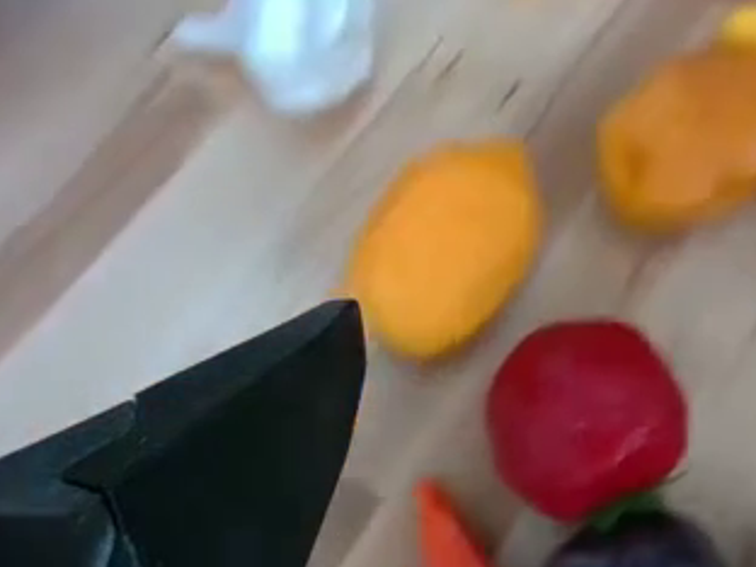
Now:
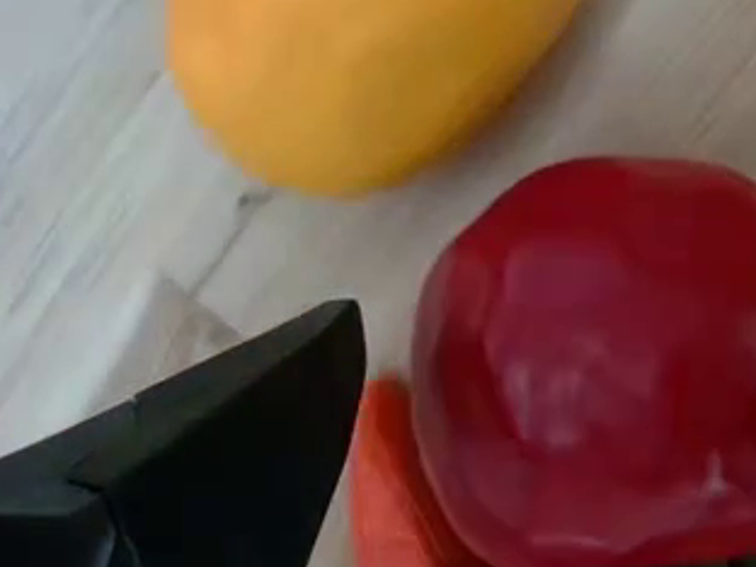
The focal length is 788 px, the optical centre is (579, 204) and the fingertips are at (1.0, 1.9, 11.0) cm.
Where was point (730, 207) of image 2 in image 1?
[620, 331]
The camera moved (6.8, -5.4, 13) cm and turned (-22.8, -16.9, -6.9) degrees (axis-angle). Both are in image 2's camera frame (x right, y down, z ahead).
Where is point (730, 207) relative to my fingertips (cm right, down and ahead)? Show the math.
In image 1: (620, 331)
Lens distortion: small
With the camera's turn undone = (620, 331) rotated by (22.8, 16.9, 6.9) degrees = (872, 29)
Disparity in y = 29 − 207 = -178 px
Pixels from centre = 29 − 204 = -175 px
Depth = (focal length × move down − pixels from centre × move ahead) ÷ disparity = (788 × (-5.4) − (-175) × 13) ÷ (-178) = (-4255.2 − (-2275)) ÷ (-178) = -1980.2 ÷ (-178) = 11.1 cm
Right of the camera = (x − centre x) × depth ÷ focal length = (730 − 579) × 11.1 ÷ 788 = 2.1 cm
Down from the camera = (y − centre y) × depth ÷ focal length = (207 − 204) × 11.1 ÷ 788 = 0.0 cm
Offset = (right, down, depth) − fingertips = (2.1, 0.0, 11.1) − (1.0, 1.9, 11.0) = (1.1, -1.9, 0.1) cm
Between the fingers? maybe
